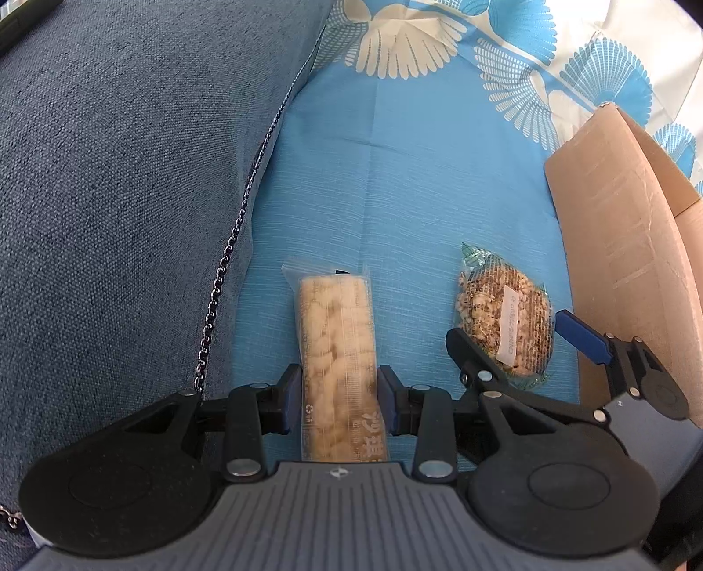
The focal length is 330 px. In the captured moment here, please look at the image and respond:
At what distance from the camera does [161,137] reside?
0.08 metres

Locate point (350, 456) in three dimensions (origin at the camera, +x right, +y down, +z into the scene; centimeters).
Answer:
(0.4, 6.8, 12.6)

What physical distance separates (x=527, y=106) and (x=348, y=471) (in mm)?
486

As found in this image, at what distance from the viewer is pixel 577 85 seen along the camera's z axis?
334 millimetres

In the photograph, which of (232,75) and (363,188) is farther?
(363,188)

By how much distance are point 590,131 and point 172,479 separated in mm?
400

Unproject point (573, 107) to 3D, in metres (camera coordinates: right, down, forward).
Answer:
(0.368, -0.296, 0.355)

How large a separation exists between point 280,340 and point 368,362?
58 millimetres

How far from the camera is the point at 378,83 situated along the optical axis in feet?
0.93

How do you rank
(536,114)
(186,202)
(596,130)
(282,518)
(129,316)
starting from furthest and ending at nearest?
(536,114), (596,130), (186,202), (129,316), (282,518)

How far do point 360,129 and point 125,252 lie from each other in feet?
0.77

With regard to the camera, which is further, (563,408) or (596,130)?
(596,130)

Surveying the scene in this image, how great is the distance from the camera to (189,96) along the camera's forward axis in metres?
0.09

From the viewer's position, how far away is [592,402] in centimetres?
19.9

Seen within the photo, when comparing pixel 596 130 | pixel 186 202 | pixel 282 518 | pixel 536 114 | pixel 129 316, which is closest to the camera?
pixel 282 518

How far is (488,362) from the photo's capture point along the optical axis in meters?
0.14

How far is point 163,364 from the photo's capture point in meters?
0.10

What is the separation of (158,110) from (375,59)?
0.963 ft

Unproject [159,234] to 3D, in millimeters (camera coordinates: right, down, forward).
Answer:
(-57, -19, 90)

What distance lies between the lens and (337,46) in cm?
27.5

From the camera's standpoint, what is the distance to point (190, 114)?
90 millimetres

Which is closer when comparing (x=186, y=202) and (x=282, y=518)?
(x=282, y=518)

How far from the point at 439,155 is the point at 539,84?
0.29m
